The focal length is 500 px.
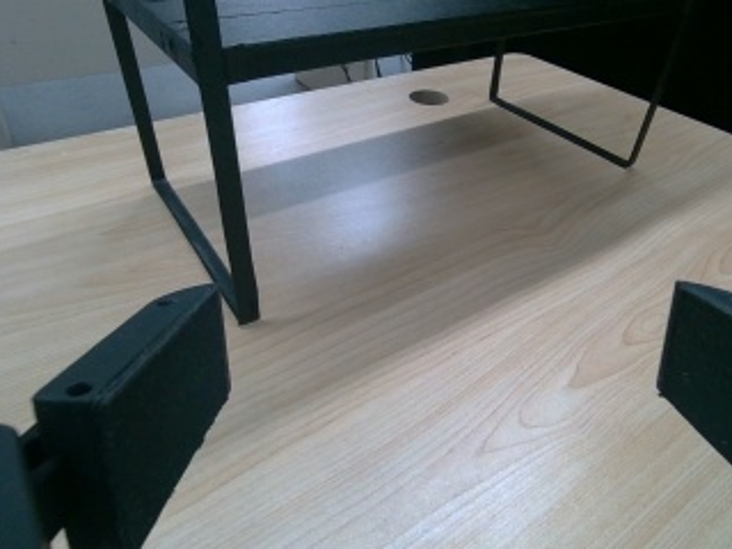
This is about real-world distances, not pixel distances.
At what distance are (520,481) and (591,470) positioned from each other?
0.045 m

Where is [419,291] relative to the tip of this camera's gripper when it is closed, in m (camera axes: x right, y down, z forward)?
(0.031, 0.007, 0.307)

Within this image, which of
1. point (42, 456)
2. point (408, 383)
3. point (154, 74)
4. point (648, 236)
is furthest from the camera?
point (154, 74)

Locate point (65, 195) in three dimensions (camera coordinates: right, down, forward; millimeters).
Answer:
(-313, -82, 530)

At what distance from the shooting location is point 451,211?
524 millimetres

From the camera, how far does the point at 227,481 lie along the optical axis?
286 mm

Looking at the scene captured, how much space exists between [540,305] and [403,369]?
13.8 cm

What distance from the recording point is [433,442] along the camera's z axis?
30.6 cm

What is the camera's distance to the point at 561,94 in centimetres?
83.9

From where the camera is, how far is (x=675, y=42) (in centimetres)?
50.3

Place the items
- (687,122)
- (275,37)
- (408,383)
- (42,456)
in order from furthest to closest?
(687,122), (408,383), (275,37), (42,456)

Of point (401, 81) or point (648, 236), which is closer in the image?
point (648, 236)

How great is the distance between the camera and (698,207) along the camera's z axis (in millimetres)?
543

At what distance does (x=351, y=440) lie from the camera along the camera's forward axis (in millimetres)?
308

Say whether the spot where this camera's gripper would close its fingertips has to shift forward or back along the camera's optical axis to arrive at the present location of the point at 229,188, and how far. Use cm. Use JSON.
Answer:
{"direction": "forward", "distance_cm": 19.1}

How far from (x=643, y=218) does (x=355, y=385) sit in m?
0.380

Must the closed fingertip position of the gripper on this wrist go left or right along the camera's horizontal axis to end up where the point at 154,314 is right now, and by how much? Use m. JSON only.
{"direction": "left", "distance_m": 0.048}

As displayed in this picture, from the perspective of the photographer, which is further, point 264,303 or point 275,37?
point 264,303

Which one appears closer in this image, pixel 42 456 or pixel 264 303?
pixel 42 456

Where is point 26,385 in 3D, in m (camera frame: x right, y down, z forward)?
(-0.224, 0.073, 0.337)

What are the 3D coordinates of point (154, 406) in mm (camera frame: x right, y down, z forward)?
(-29, 18, 70)

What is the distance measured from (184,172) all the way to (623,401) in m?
0.500

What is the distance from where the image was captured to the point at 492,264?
1.485 feet

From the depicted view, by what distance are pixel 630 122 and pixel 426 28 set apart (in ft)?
1.846

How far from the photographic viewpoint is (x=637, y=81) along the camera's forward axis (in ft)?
3.371

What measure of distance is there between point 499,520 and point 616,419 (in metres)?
0.112

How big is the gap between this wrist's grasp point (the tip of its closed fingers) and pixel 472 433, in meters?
0.226
